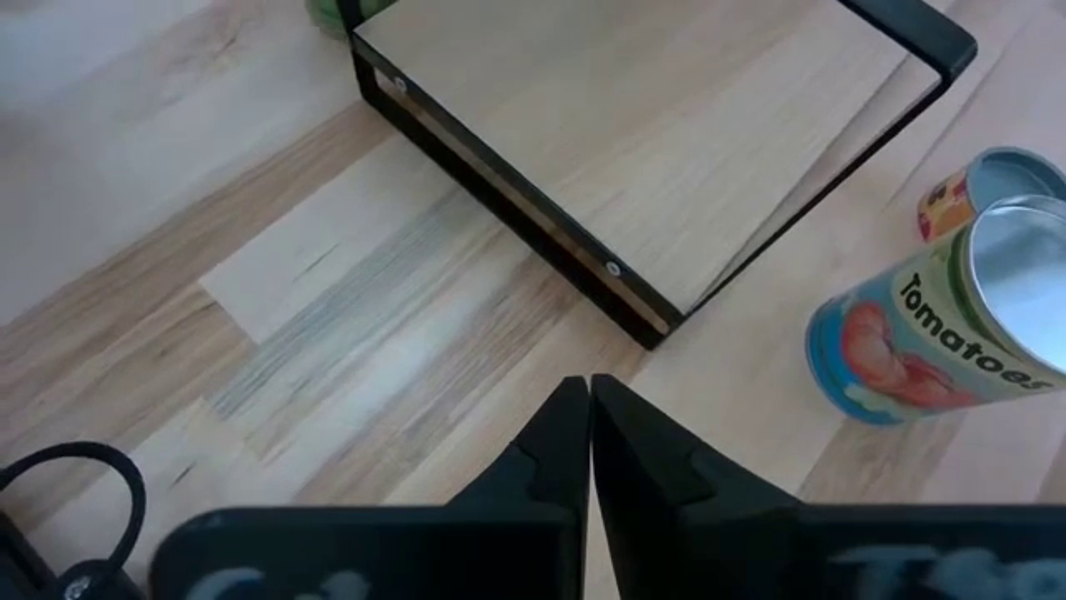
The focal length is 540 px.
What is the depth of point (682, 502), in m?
0.059
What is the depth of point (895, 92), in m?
0.296
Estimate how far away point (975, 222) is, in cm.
18.7
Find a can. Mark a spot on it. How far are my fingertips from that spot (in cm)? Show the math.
Where the fingertips would meet: pixel (588, 400), depth ~ 11.0 cm
Can: pixel (938, 340), depth ~ 19.5 cm
Forward = object depth - fingertip depth = 19.5 - 11.0 = 8.5 cm
Right of the fingertips ~ 13.6 cm
Down from the fingertips ~ -0.6 cm
Total distance = sqrt(forward**2 + right**2 + down**2) = sqrt(8.5**2 + 13.6**2 + (-0.6)**2) = 16.0 cm
